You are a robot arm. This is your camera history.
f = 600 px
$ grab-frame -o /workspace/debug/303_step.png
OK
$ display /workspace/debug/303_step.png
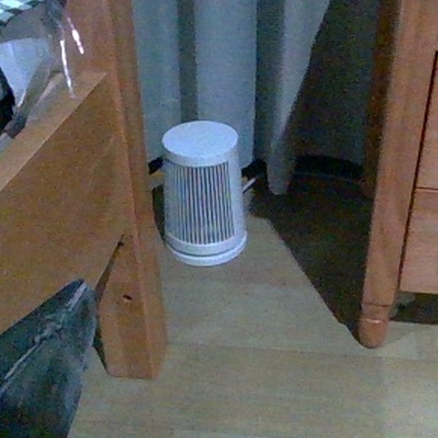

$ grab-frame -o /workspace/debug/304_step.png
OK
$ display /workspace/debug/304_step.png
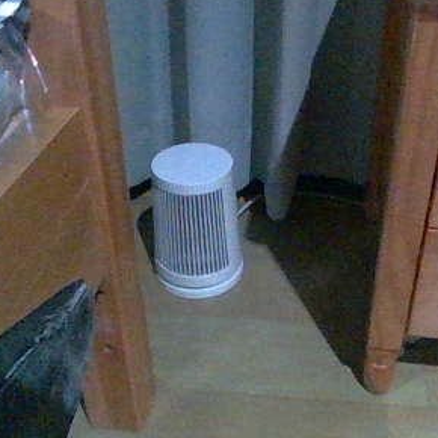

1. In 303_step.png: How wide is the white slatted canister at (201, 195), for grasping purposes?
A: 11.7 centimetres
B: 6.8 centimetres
A
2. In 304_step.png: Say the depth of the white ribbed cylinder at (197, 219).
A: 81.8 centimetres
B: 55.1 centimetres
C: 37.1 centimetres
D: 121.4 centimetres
A
